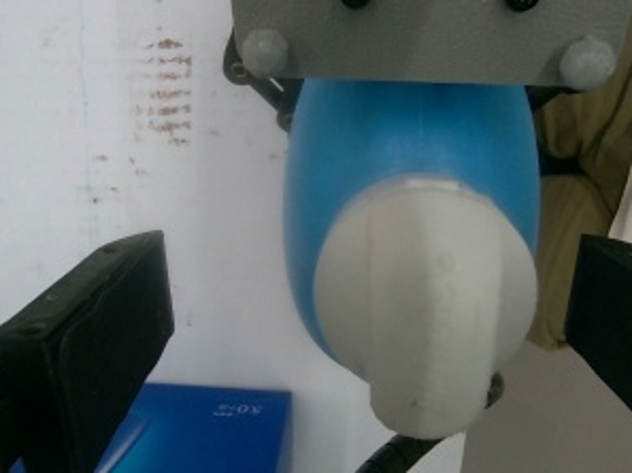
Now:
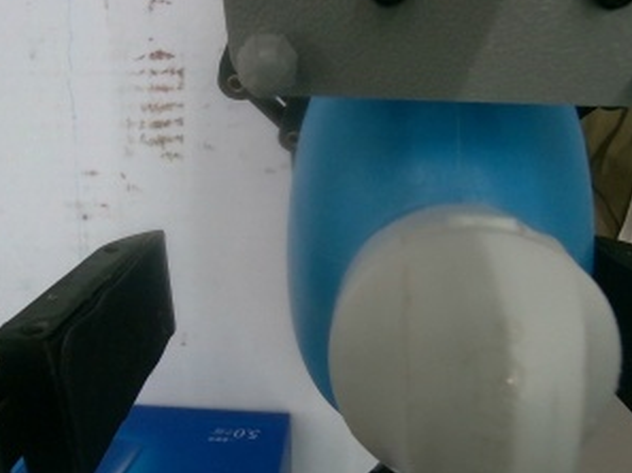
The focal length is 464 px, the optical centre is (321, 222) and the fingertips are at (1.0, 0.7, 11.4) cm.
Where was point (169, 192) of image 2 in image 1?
[176, 177]
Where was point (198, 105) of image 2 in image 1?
[205, 92]
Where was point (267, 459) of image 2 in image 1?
[269, 433]
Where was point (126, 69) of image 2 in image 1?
[136, 57]
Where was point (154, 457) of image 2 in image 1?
[161, 431]
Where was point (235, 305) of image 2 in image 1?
[239, 287]
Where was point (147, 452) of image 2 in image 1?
[155, 426]
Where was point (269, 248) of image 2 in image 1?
[272, 231]
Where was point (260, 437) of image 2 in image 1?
[262, 414]
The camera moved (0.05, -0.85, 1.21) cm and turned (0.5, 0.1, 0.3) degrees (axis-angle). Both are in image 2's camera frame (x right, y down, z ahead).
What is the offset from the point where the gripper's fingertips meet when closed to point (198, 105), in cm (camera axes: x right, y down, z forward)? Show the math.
Match in image 1: (205, 92)
Lens distortion: small
Without the rotation = (205, 92) rotated by (-0.5, -0.1, -0.3) degrees = (204, 97)
Disparity in y = 97 - 105 = -8 px, too small to triangulate
Estimated depth ≈ 31.0 cm
Right of the camera = (x - centre x) × depth / focal length = (198 - 321) × 31.0 / 464 = -8.2 cm
Down from the camera = (y - centre y) × depth / focal length = (105 - 222) × 31.0 / 464 = -7.8 cm
From the fingertips = (right, down, depth) - fingertips = (-8.2, -7.8, 31.0) - (1.0, 0.7, 11.4) = (-9.2, -8.5, 19.6) cm
Is that point where the fingertips would close? no
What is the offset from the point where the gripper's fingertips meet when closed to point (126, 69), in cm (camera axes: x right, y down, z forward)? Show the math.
Match in image 1: (136, 57)
Lens distortion: small
Without the rotation = (136, 57) rotated by (-0.5, -0.1, -0.3) degrees = (135, 62)
Disparity in x = 135 - 126 = 9 px, too small to triangulate
Estimated depth ≈ 30.7 cm
Right of the camera = (x - centre x) × depth / focal length = (126 - 321) × 30.7 / 464 = -12.9 cm
Down from the camera = (y - centre y) × depth / focal length = (69 - 222) × 30.7 / 464 = -10.1 cm
From the fingertips = (right, down, depth) - fingertips = (-12.9, -10.1, 30.7) - (1.0, 0.7, 11.4) = (-13.9, -10.8, 19.3) cm
Is that point where the fingertips would close? no
